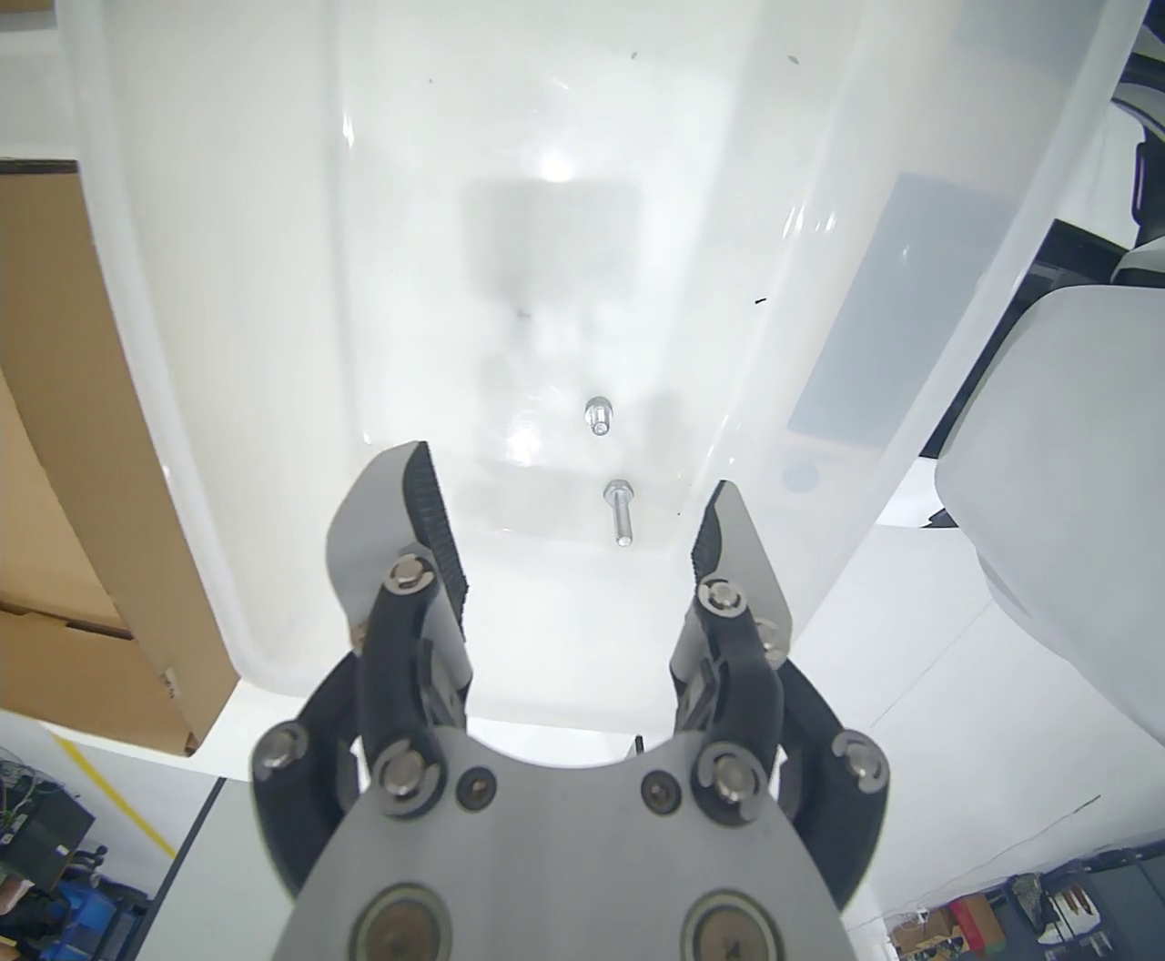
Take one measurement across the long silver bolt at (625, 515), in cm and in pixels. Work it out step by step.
True size ≈ 3.3 cm
Endpoints: (615, 480), (632, 541)
Apparent size = sqrt((632 - 615)^2 + (541 - 480)^2) = 63 px
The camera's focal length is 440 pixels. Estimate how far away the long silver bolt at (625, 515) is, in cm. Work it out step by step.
Depth = focal length * true size / apparent size = 440 * 3.3 / 63 = 23.0 cm
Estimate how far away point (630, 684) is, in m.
0.32
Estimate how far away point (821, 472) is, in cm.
22.3
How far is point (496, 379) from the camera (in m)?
0.20
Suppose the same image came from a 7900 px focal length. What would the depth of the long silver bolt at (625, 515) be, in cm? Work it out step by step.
Depth = focal length * true size / apparent size = 7900 * 3.3 / 63 = 413.8 cm
